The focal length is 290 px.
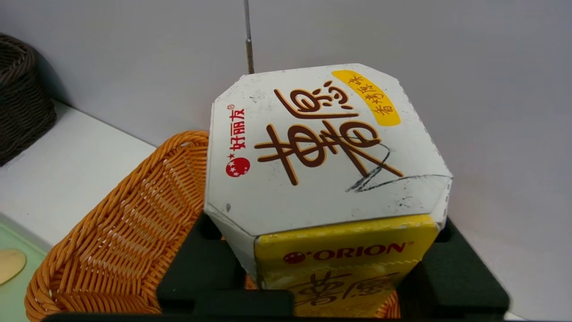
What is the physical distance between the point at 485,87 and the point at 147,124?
356 millimetres

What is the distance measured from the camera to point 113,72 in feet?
1.026

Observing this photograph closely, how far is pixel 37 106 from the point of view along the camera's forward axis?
1.243ft

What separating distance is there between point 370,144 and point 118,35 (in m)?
0.279

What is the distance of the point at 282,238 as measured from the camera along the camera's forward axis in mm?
62

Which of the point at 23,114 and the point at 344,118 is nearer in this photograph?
the point at 344,118

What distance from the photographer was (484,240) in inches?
9.27

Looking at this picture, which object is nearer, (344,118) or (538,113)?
(344,118)

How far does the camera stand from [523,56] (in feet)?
0.429

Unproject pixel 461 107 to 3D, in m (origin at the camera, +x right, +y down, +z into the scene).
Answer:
(0.097, -0.031, 0.161)

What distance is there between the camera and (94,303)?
22.6 centimetres

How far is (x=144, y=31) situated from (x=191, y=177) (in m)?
0.148

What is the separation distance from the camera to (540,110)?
144 mm

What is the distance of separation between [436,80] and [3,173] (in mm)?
496

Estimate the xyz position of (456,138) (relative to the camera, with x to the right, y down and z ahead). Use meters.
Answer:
(0.104, -0.015, 0.177)

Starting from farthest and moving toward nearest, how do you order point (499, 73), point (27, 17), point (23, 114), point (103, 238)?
point (23, 114) → point (27, 17) → point (103, 238) → point (499, 73)

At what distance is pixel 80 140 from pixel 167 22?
11.27 inches

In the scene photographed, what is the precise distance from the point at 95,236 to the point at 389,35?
266mm

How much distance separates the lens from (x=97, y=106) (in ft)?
1.311

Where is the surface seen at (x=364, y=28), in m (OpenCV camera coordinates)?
(0.041, -0.072, 0.155)

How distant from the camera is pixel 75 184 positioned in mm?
362

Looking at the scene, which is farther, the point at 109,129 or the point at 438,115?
the point at 109,129

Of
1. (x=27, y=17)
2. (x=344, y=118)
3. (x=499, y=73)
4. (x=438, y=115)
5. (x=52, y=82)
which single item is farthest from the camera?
(x=52, y=82)
